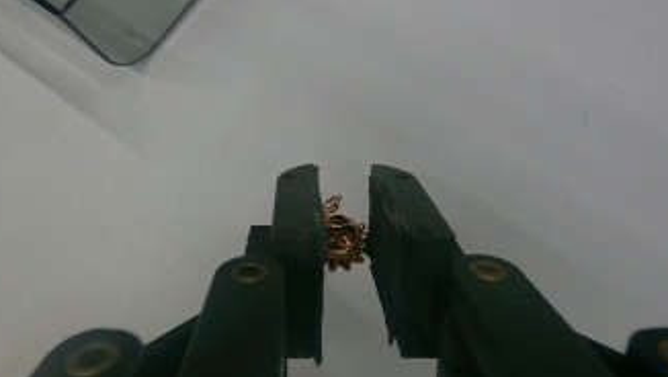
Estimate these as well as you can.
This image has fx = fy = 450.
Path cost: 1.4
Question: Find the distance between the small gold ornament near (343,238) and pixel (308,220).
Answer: 2.1 centimeters

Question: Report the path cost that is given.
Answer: 1.4

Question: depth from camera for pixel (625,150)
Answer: 15.3 centimeters

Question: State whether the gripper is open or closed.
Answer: Partly open

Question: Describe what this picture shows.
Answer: A dark gripper's two jaws are positioned around a small, ornate gold-coloured object on a plain whitish surface, with part of a clear or grey container-like item at the top left.

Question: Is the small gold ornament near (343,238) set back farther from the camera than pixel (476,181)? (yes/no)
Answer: no

